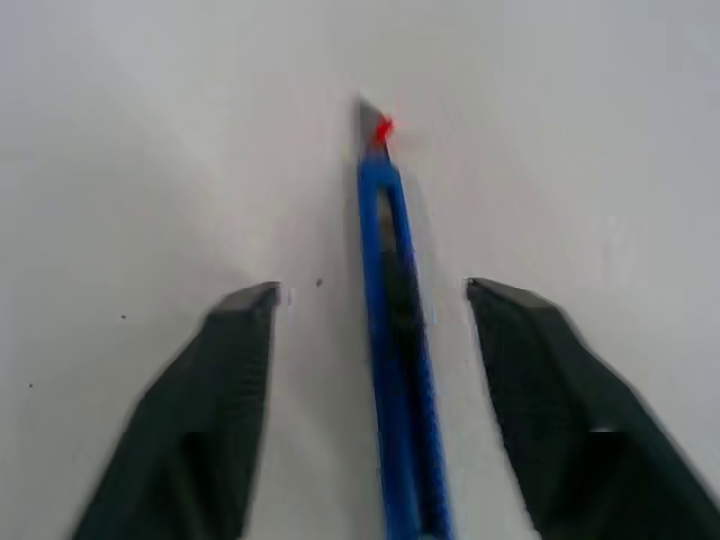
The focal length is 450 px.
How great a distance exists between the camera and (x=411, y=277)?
11.9 cm

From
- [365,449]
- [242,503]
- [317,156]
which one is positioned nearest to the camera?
[242,503]

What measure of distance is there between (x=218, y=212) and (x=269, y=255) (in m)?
0.023

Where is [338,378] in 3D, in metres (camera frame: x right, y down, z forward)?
(-0.003, 0.028, 0.109)

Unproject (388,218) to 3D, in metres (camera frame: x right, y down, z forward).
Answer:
(0.011, -0.014, 0.128)

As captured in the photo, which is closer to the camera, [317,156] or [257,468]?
[257,468]

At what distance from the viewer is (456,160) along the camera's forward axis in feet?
0.459

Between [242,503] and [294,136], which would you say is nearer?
[242,503]

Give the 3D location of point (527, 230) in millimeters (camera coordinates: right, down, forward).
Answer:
(52, -10, 128)

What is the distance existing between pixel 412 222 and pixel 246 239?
4.8cm

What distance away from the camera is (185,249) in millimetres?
128

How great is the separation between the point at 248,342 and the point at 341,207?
6.7cm

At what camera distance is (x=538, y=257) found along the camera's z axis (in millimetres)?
123

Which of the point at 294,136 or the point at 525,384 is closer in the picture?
the point at 525,384

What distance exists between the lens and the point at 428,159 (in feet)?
0.461

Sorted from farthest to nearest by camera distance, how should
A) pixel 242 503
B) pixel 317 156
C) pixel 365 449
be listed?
pixel 317 156, pixel 365 449, pixel 242 503

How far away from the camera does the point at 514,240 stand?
0.413 feet

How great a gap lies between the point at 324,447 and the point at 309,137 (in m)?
0.095

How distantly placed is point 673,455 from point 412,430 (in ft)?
0.172

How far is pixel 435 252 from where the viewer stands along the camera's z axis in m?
0.124

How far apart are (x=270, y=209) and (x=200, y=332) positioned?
0.064 meters

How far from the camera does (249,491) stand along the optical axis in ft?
0.259

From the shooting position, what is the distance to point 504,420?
83 millimetres
